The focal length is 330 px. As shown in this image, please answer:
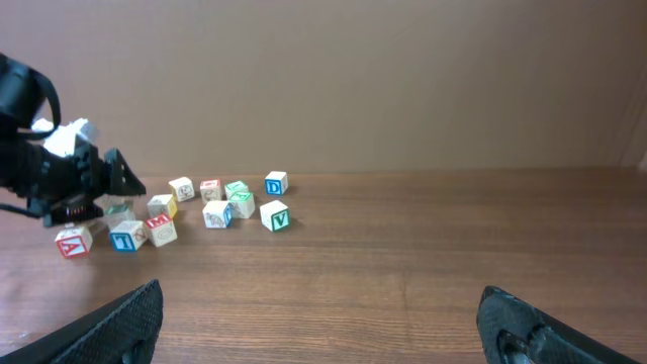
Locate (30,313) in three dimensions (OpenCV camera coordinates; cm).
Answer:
(-30.5, 14.0, 34.2)

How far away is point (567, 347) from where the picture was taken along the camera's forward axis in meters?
0.062

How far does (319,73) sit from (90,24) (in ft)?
1.273

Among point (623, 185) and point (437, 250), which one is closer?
point (437, 250)

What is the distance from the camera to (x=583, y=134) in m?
0.572

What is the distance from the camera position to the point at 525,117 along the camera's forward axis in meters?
0.566

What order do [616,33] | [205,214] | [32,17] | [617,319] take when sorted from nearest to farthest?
1. [617,319]
2. [205,214]
3. [616,33]
4. [32,17]

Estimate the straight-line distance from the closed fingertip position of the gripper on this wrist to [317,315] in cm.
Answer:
24.8

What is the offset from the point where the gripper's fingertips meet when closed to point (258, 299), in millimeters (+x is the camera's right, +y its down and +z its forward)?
(-65, 91, 251)

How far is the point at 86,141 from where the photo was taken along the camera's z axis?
0.420 meters

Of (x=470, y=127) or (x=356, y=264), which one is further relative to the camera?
(x=470, y=127)

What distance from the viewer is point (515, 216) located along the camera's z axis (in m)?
0.462

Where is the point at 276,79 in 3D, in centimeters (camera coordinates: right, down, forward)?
(-7.5, -17.4, 56.3)

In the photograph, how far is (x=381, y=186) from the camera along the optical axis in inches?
22.37

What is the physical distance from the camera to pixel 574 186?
533 millimetres

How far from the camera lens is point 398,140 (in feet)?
1.966

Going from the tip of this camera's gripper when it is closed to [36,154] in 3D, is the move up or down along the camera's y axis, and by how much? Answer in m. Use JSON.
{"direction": "up", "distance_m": 0.064}

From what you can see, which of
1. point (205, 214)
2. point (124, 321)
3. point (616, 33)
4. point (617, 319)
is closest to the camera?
point (124, 321)

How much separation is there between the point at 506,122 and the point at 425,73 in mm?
174

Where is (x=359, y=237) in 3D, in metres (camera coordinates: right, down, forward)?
(0.052, 0.075, 0.438)

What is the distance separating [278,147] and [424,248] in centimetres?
33.0

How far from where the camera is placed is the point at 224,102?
58.6cm

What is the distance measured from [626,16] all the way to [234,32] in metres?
0.602

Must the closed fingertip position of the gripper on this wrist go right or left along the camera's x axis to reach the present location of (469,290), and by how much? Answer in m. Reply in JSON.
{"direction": "right", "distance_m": 0.156}

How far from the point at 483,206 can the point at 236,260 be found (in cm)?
36.3

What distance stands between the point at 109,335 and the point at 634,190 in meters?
0.695

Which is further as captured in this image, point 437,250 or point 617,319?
point 437,250
